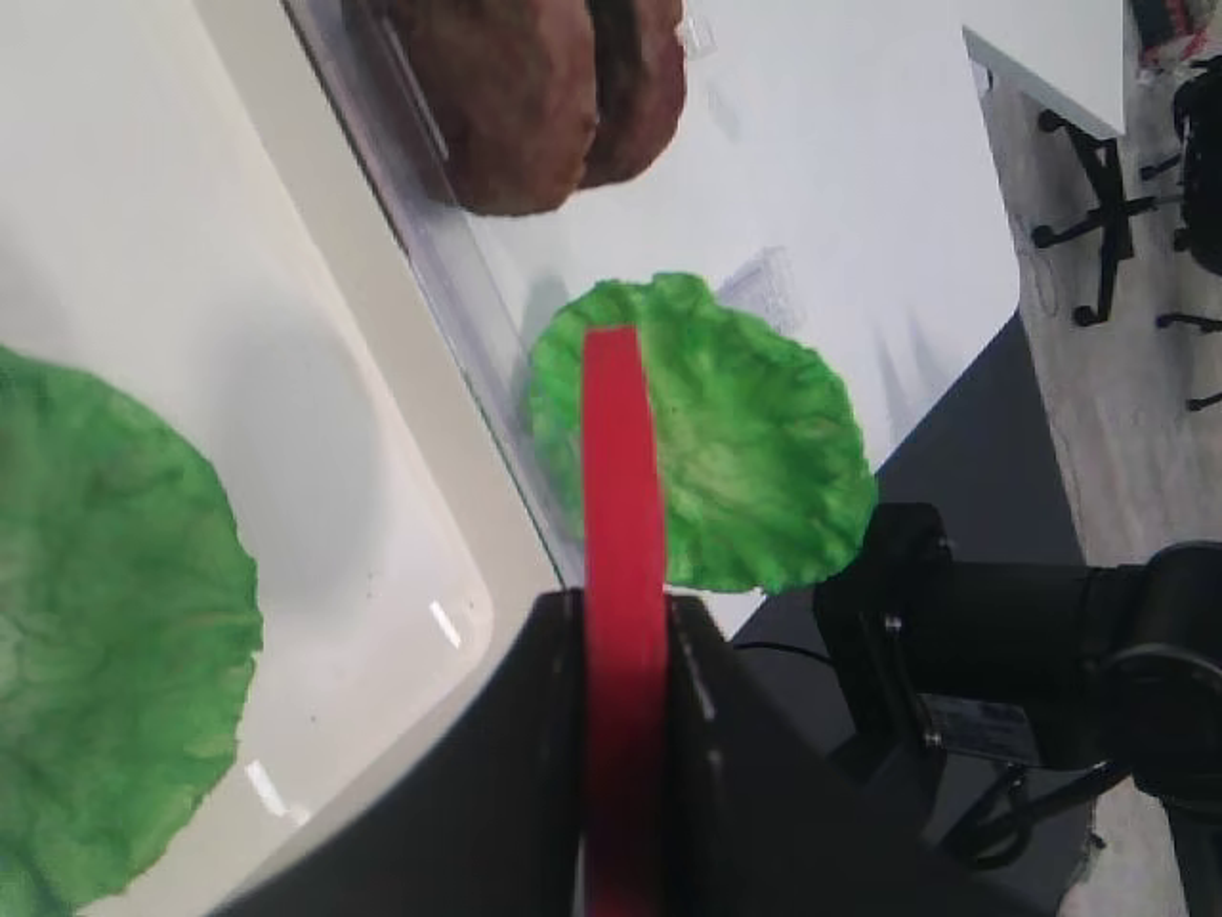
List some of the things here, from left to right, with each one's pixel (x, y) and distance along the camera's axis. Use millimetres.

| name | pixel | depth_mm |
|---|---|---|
| green lettuce leaf | [130, 621] | 200 |
| white tray | [151, 243] | 227 |
| clear plastic container | [369, 83] | 248 |
| brown burger patty | [508, 86] | 219 |
| brown burger patty | [638, 48] | 227 |
| green lettuce leaf | [768, 482] | 284 |
| black office chair | [1100, 161] | 2347 |

